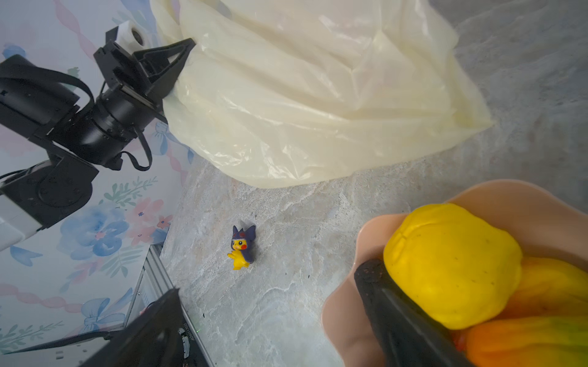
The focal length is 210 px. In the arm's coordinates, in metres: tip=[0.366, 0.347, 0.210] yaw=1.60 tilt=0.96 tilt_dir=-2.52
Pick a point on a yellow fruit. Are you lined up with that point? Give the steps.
Yellow fruit: at (452, 260)
Where the gripper would land if lowered vertically: (359, 273)
Offset right in the picture: about 0.067 m
Offset up in the picture: about 0.014 m
Picture right, in the arm's axes = (cos(yaw), sin(yaw)) = (cos(1.60), sin(1.60)) = (-0.029, 1.000)
Picture up, in the arm's axes = (-sin(yaw), cos(yaw)) = (-1.000, -0.029)
Move = offset right * picture right + offset up * picture up = 0.067 * (-0.029, 1.000) + 0.014 * (-1.000, -0.029) = (-0.016, 0.067) m
New position = tip + move = (0.366, 0.347) + (-0.016, 0.067) = (0.350, 0.414) m
Distance to move = sqrt((-0.016)^2 + 0.067^2) = 0.069 m
Lined up (within 0.02 m)? 0.069 >= 0.02, so no
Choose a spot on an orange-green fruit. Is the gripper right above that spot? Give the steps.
Orange-green fruit: at (509, 342)
Where the gripper would land if lowered vertically: (359, 273)
Offset right in the picture: about 0.085 m
Offset up in the picture: about -0.029 m
Picture right, in the arm's axes = (cos(yaw), sin(yaw)) = (cos(1.60), sin(1.60)) = (-0.029, 1.000)
Picture up, in the arm's axes = (-sin(yaw), cos(yaw)) = (-1.000, -0.029)
Move = offset right * picture right + offset up * picture up = 0.085 * (-0.029, 1.000) + (-0.029) * (-1.000, -0.029) = (0.027, 0.086) m
New position = tip + move = (0.366, 0.347) + (0.027, 0.086) = (0.393, 0.433) m
Distance to move = sqrt(0.027^2 + 0.086^2) = 0.090 m
Lined up (within 0.02 m)? 0.090 >= 0.02, so no
